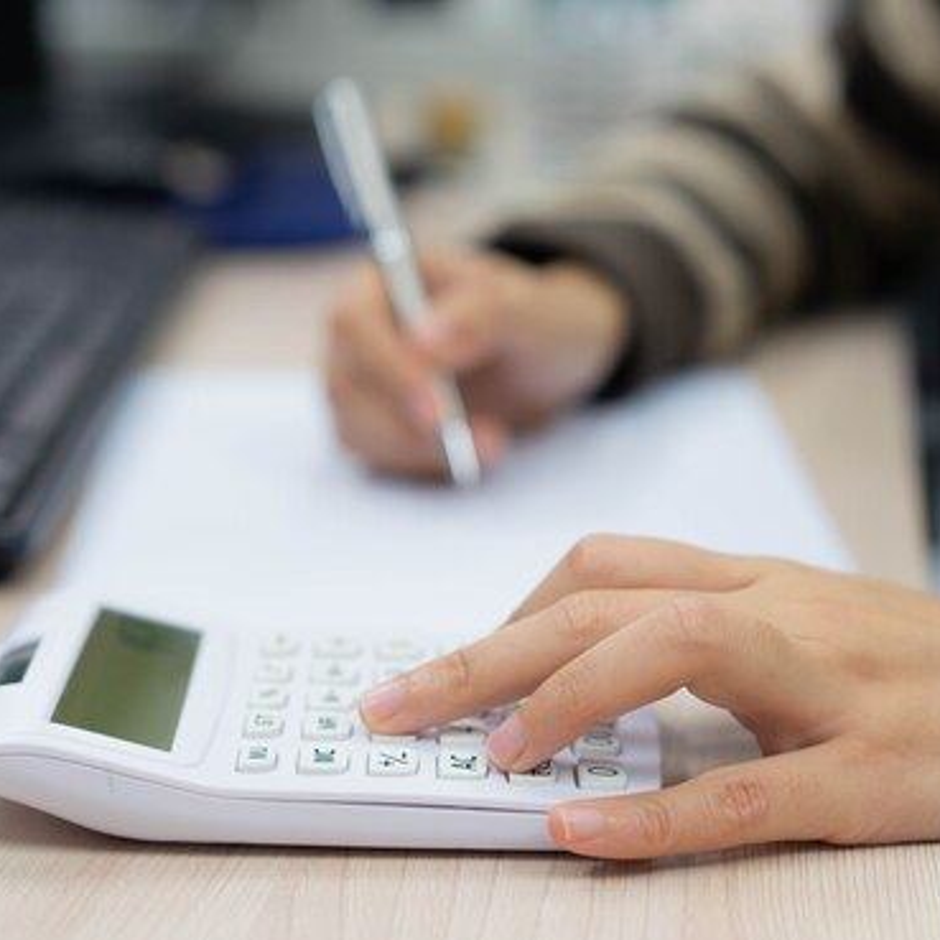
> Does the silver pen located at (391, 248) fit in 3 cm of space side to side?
yes
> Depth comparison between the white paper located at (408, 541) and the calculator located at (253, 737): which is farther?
the white paper
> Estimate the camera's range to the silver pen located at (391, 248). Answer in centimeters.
about 71.3 cm
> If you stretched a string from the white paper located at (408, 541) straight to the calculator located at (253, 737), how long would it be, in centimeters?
about 13.1 cm
